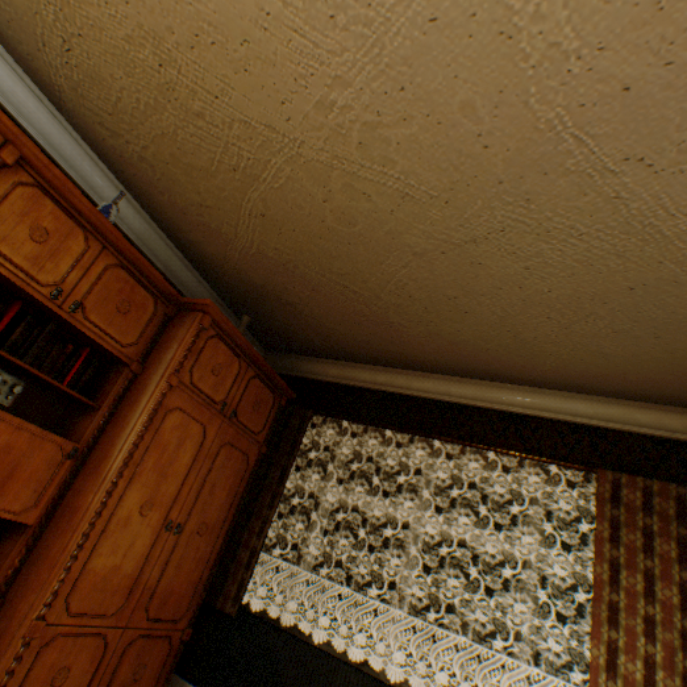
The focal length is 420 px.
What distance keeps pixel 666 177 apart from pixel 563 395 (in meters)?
2.14

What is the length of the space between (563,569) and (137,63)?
425cm

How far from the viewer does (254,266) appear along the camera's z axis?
347cm

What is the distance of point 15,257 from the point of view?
78.8 inches

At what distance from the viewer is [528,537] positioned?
11.1 ft

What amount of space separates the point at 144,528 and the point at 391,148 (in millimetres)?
2680

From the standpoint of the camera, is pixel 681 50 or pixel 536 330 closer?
pixel 681 50

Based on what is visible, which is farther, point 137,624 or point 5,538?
point 137,624

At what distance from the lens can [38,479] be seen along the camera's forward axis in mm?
2233

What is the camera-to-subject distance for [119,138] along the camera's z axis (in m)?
2.64

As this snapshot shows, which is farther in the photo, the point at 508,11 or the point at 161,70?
the point at 161,70

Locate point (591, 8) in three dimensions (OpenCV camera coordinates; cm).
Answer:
(84, -114, 147)

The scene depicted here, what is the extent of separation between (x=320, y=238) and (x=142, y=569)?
8.04 feet

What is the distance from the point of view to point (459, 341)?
3499mm

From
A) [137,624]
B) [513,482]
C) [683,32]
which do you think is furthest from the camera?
[513,482]

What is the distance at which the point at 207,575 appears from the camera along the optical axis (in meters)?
3.22

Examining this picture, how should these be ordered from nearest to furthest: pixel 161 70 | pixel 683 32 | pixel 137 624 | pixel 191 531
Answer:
pixel 683 32
pixel 161 70
pixel 137 624
pixel 191 531

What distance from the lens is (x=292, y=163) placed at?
94.9 inches

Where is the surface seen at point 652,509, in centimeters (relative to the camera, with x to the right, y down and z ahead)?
(209, 113, 308)

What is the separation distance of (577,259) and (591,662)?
2451 millimetres

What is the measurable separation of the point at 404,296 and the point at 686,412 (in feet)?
7.36

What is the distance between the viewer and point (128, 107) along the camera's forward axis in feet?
7.85

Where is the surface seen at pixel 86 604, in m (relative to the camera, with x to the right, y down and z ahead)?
(-1.45, 1.46, 2.30)
